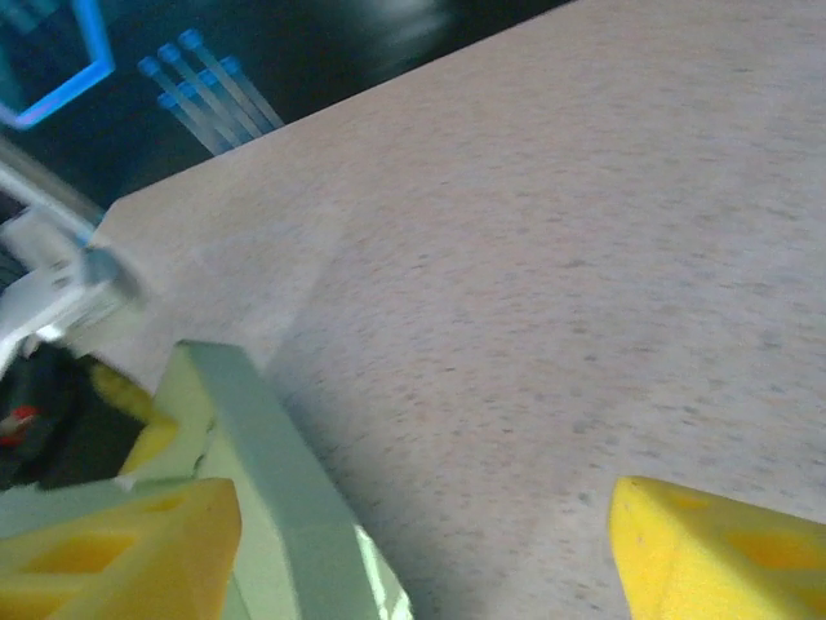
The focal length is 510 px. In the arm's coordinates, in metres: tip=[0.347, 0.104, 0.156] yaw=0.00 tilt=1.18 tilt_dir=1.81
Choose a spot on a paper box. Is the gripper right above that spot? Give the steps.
Paper box: pixel (265, 479)
Where the gripper would land: (608, 607)
Gap right in the image ≈ -0.118 m
Gap up in the image ≈ 0.048 m
Image right, in the arm's axes = (cos(yaw), sin(yaw)) = (cos(0.00), sin(0.00)) = (1.000, 0.000)
Image up, in the arm's axes = (-sin(yaw), cos(yaw)) = (0.000, 1.000)
Move = gap right * image right + gap up * image up = -0.118 * (1.000, 0.000) + 0.048 * (0.000, 1.000) = (-0.118, 0.048) m
Target = tip + move = (0.347, 0.104) + (-0.118, 0.048) = (0.229, 0.152) m
Length of the move = sqrt((-0.118)^2 + 0.048^2) = 0.127 m
Lined up (within 0.02 m)? 0.127 >= 0.02, so no
